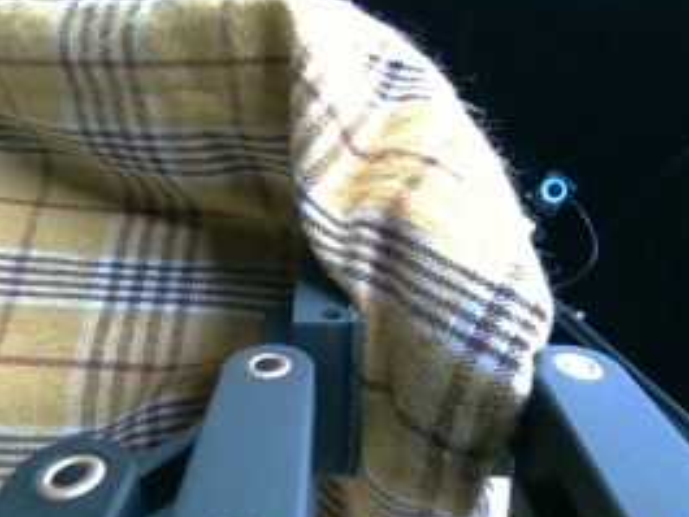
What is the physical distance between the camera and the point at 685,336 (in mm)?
1191

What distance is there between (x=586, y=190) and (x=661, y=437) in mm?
1361

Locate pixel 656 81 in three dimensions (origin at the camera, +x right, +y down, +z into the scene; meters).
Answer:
(0.714, -0.405, 1.279)

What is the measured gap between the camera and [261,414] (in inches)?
2.62

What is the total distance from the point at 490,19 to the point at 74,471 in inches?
62.38

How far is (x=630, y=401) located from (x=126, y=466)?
0.059m

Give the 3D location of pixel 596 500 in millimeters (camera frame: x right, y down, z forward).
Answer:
(25, 24, 56)

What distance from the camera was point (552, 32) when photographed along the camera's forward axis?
1.382 metres

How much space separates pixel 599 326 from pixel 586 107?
0.514 metres

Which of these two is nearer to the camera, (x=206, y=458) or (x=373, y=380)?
(x=206, y=458)

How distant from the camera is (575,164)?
1322 mm

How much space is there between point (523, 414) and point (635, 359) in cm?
130.0

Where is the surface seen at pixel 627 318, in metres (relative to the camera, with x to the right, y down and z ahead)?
(0.615, 0.129, 1.233)

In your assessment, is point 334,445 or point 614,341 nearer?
point 334,445

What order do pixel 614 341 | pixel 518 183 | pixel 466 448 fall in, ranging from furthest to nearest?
pixel 518 183, pixel 614 341, pixel 466 448

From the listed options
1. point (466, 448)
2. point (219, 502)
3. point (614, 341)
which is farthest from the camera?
point (614, 341)

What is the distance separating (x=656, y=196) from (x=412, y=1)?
82.0cm

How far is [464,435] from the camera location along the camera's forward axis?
7.6 centimetres

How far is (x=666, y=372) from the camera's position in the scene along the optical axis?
119.1 centimetres

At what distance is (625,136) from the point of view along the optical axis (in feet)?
4.236

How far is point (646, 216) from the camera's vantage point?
125.2cm

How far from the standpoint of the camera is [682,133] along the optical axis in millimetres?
1245

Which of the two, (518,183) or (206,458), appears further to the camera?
(518,183)
